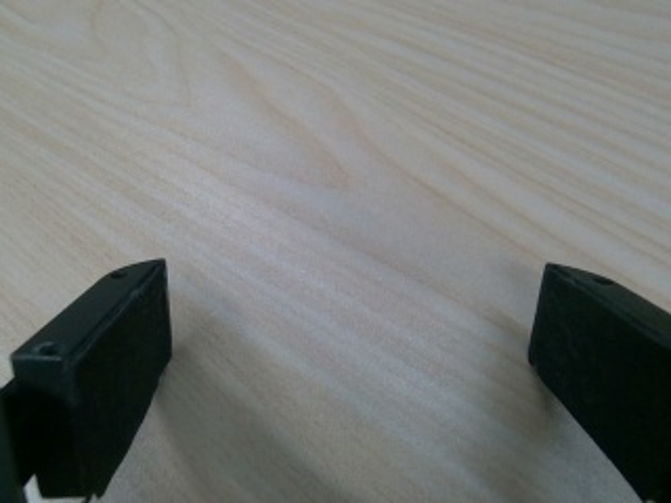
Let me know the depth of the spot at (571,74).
~6.0 in
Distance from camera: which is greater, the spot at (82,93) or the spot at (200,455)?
the spot at (82,93)
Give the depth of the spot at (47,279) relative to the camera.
~4.2 in
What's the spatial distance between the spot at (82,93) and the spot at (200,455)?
~4.5 in
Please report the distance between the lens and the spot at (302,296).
~4.3 in
